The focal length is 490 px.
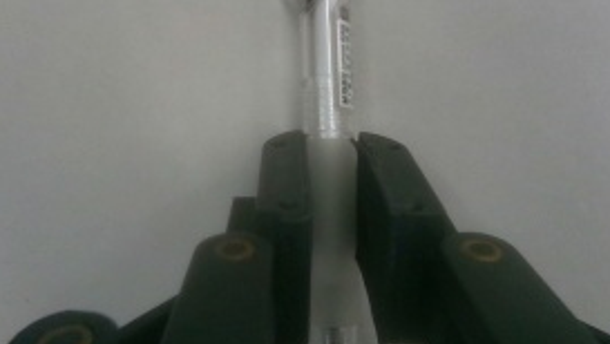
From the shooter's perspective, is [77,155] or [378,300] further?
[77,155]

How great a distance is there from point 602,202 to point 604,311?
0.084ft

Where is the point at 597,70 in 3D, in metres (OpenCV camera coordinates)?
(0.075, -0.026, 0.125)

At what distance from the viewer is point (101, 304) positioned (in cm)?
10.6

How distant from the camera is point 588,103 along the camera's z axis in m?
0.124

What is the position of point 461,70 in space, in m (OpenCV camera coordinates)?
(0.039, -0.025, 0.121)

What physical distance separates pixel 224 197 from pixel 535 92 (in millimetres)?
81

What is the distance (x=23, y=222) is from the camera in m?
0.106

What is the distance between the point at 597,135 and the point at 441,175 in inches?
1.66

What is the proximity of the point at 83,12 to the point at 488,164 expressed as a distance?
0.104 m

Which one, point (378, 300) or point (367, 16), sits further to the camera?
point (367, 16)

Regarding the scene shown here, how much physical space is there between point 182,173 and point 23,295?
0.043m

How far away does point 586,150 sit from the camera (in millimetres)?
122

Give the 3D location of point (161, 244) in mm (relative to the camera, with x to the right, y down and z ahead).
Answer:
(-32, 16, 109)

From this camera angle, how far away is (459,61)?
0.397ft

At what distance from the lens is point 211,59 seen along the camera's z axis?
114 mm

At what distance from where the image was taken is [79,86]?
110 mm

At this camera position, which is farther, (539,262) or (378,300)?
(539,262)

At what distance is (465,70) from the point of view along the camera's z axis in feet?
0.397

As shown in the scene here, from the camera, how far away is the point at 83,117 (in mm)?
110

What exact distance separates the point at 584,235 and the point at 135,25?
0.119 meters
